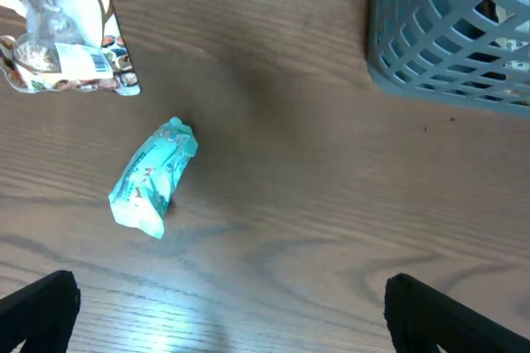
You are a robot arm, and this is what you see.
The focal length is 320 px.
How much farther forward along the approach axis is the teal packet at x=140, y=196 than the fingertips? 17.7 centimetres
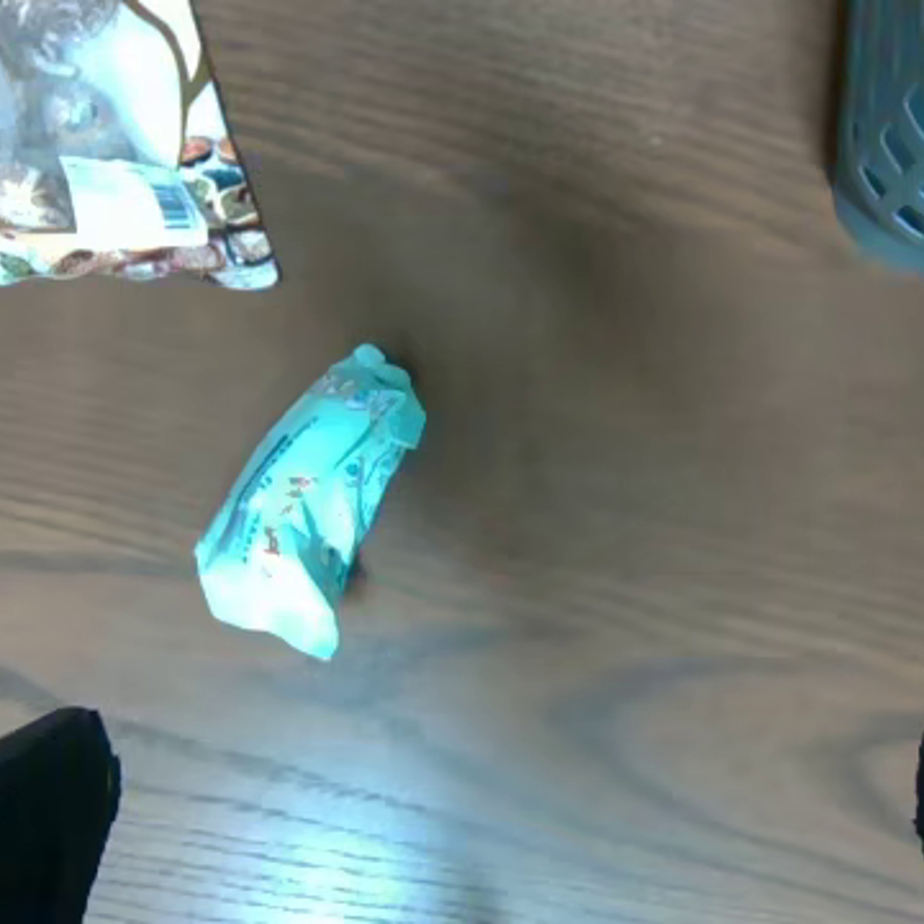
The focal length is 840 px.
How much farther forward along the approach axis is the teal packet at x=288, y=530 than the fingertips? 18.1 centimetres
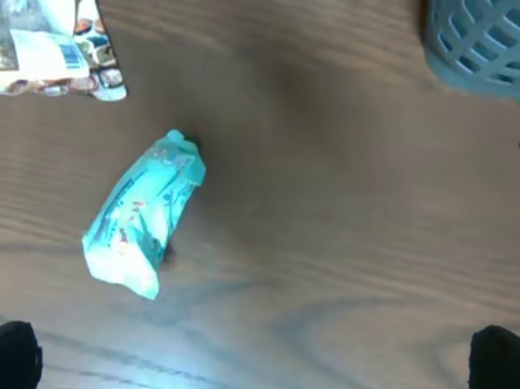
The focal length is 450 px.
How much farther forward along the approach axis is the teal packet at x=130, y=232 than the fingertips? 17.7 centimetres
